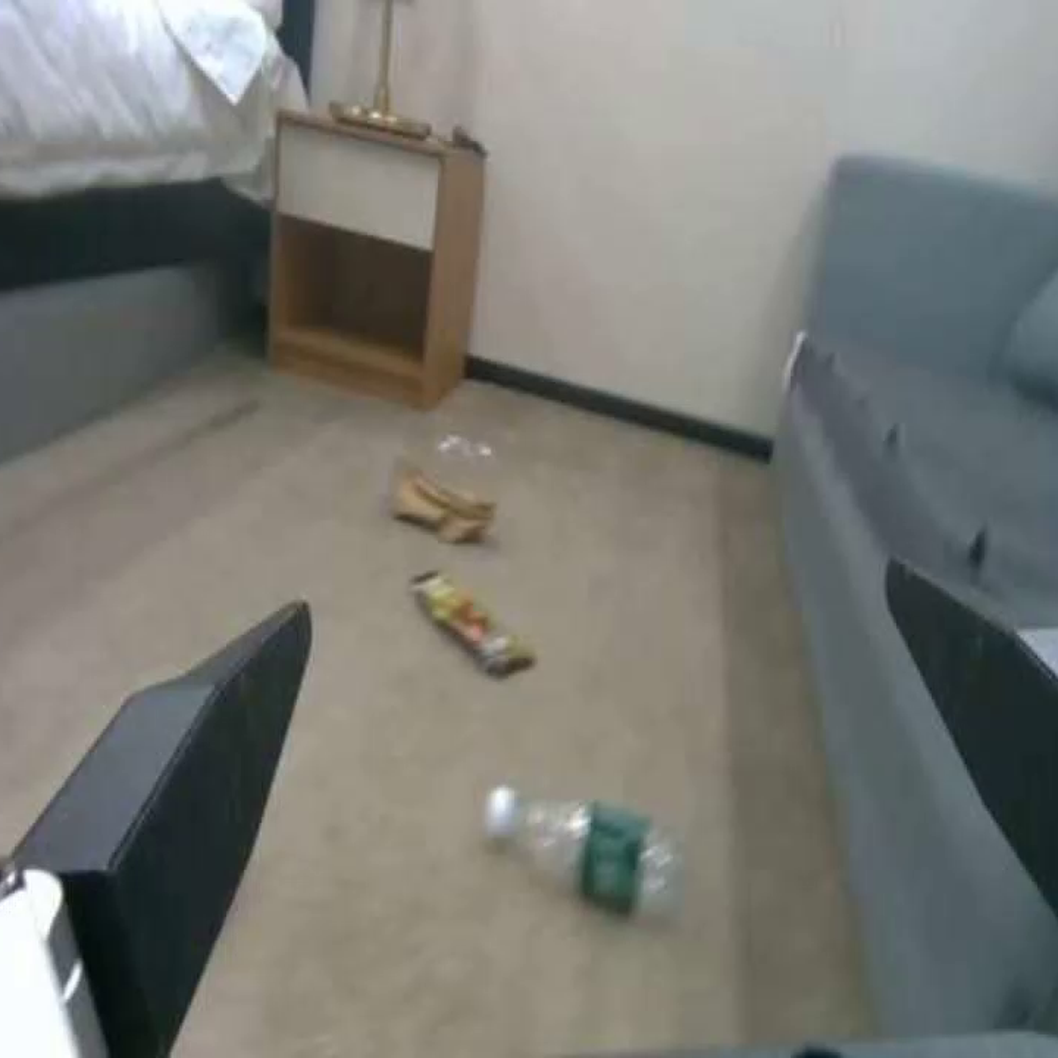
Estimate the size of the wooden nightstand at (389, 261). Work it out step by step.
Real size ≈ 47.3 cm
Opposite edges: (272, 251), (474, 269)
Size in pixels = √((474 − 272)² + (269 − 251)²) = 203 px
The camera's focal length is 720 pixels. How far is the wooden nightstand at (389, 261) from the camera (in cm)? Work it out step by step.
Distance from the camera = focal length × real size ÷ size in pixels = 720 × 47.3 ÷ 203 = 167.8 cm
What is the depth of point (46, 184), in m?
1.067
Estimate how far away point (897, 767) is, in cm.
60.4
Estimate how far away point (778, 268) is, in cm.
174.3
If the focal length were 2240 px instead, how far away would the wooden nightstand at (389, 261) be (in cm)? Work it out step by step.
Distance from the camera = focal length × real size ÷ size in pixels = 2240 × 47.3 ÷ 203 = 521.9 cm
